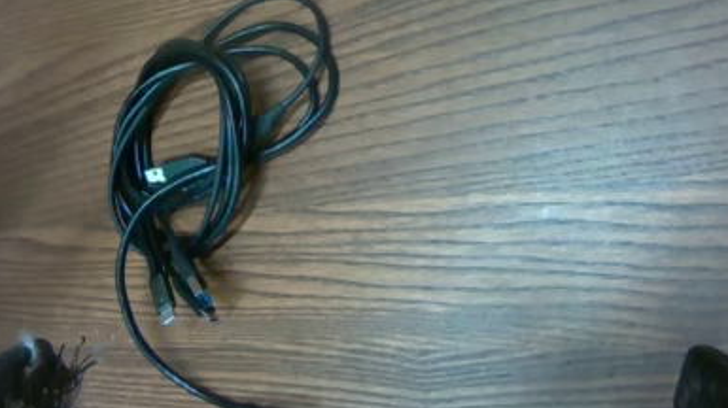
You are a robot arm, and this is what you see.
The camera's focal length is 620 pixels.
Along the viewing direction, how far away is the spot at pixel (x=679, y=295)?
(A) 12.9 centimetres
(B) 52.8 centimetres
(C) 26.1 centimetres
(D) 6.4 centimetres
(C)
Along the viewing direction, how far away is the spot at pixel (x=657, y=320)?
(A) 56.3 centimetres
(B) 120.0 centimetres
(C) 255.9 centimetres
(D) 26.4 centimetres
(D)
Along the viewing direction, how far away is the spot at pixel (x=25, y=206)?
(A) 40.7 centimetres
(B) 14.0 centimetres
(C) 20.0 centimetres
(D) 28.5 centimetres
(A)
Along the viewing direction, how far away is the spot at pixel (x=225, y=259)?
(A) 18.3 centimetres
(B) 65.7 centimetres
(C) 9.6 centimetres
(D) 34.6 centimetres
(D)
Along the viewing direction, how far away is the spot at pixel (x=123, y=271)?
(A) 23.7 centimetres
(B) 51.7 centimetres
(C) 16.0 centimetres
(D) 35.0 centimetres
(D)
